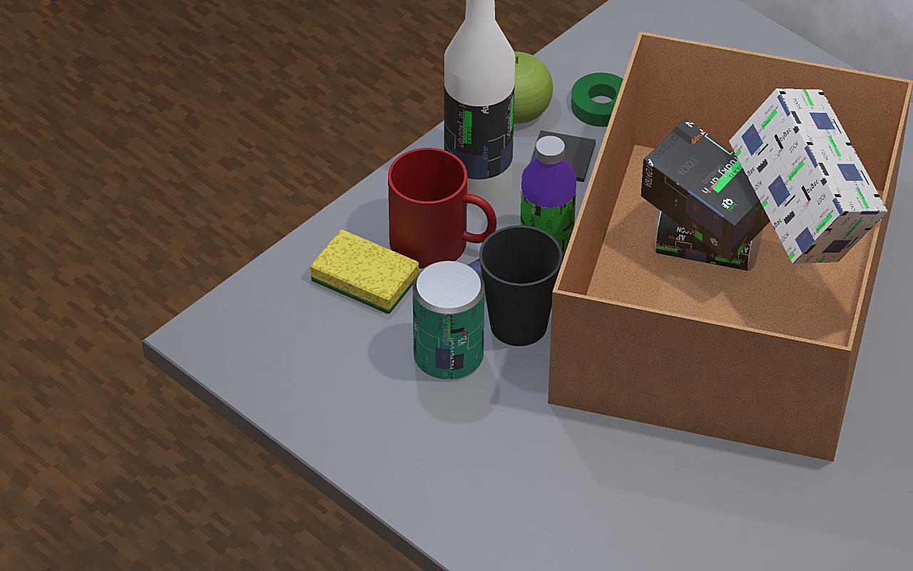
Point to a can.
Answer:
(448, 320)

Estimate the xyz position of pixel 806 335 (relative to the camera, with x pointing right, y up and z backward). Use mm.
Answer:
(371, -53, -3016)

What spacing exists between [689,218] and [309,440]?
46.6cm

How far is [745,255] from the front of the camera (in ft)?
9.954

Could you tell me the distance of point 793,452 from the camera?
290.8cm

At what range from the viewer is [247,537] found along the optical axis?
3.818 meters

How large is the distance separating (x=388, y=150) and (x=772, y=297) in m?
1.362

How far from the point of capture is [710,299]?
3.051m

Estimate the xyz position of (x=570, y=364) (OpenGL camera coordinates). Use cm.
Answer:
(11.7, -8.0, -290.1)

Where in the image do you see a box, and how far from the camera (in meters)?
[807,175], 2.875 meters

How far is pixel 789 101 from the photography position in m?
2.905

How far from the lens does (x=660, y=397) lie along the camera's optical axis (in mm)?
2902

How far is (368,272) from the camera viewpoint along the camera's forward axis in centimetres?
304.6

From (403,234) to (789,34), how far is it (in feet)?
1.914

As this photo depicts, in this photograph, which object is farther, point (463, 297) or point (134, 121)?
point (134, 121)

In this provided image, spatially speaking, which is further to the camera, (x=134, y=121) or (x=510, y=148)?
(x=134, y=121)

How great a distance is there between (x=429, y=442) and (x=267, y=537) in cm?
94.4

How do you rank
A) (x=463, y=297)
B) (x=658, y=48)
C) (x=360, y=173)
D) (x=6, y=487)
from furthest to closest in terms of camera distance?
(x=360, y=173) > (x=6, y=487) > (x=658, y=48) > (x=463, y=297)

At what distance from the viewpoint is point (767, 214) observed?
9.587ft
